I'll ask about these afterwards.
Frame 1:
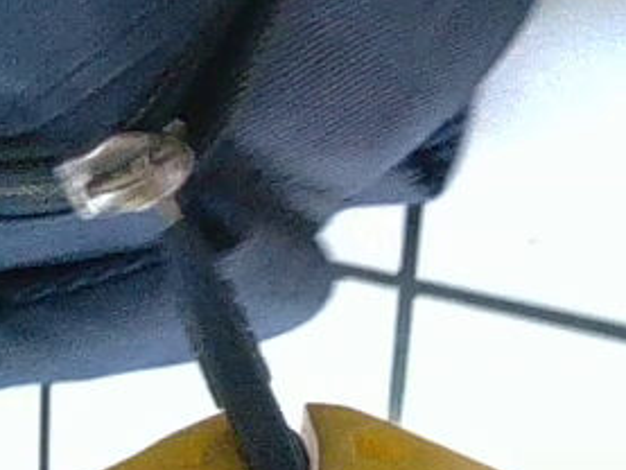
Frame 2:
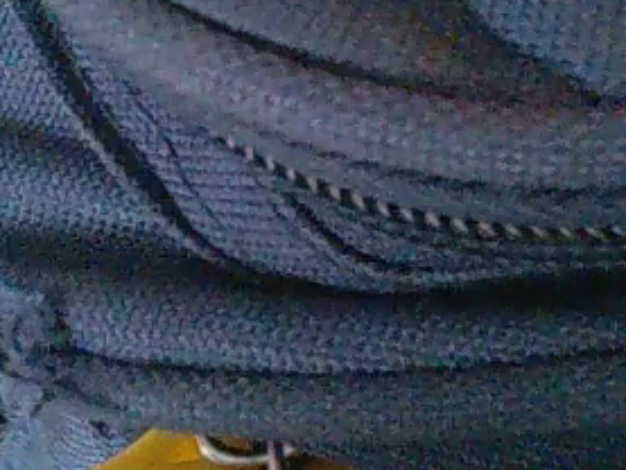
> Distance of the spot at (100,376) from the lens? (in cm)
7.7
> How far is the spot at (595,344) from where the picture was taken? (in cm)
7.0
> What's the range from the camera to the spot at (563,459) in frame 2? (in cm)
7.1
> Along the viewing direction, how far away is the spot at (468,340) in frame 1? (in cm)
18.7
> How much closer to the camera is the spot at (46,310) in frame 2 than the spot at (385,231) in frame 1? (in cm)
11.3
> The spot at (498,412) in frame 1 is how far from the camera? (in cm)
18.8
